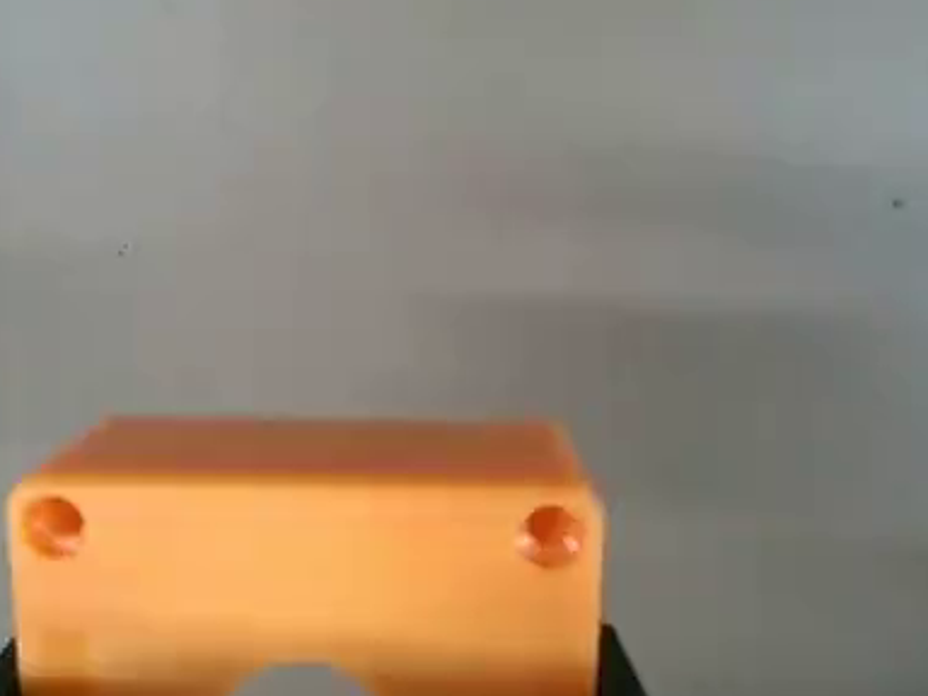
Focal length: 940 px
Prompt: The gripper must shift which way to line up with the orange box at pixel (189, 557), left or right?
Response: The orange box at pixel (189, 557) is positioned to the gripper's left.

